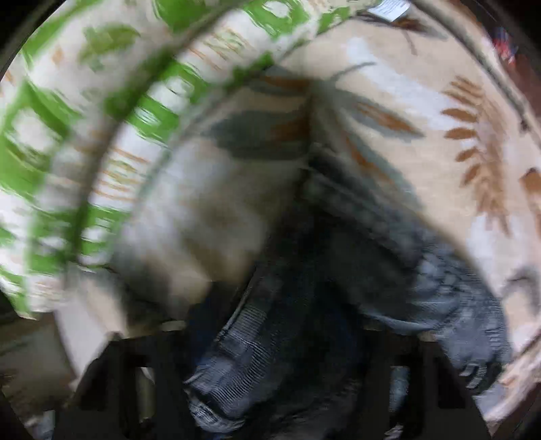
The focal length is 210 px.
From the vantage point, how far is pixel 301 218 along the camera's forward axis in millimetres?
113

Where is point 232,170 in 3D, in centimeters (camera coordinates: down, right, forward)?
(-3.5, -2.2, 11.5)

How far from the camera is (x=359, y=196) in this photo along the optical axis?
108 mm

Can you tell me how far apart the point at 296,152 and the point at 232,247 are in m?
0.065

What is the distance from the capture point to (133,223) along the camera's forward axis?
126 mm

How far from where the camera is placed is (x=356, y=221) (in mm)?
110

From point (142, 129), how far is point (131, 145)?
1.0 centimetres

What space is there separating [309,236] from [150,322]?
0.135 meters

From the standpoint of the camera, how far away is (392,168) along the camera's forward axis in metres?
0.107

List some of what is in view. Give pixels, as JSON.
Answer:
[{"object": "jeans", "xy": [287, 338]}]

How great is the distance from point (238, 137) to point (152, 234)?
85mm

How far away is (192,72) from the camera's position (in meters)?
0.078

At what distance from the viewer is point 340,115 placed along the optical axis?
0.344ft

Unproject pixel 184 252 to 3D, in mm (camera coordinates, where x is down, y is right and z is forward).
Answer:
(13, -53, 121)

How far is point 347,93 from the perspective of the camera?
105mm
